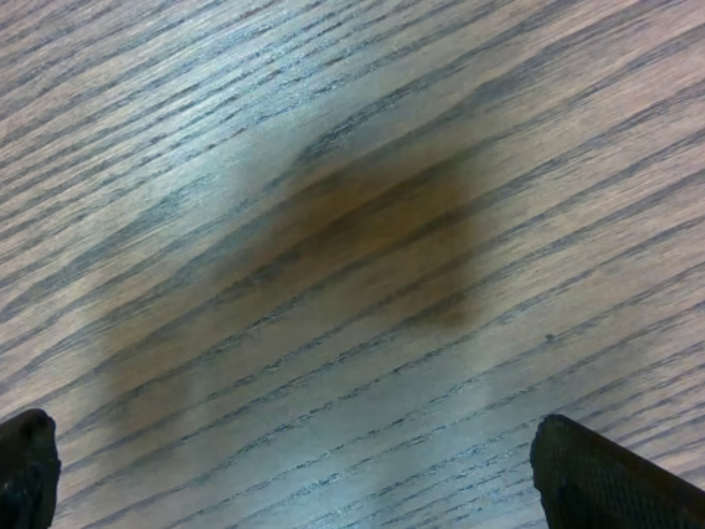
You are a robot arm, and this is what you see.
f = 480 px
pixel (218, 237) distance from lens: 12 centimetres
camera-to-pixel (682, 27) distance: 12 centimetres
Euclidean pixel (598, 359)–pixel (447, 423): 4 centimetres
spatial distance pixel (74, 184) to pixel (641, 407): 16 centimetres
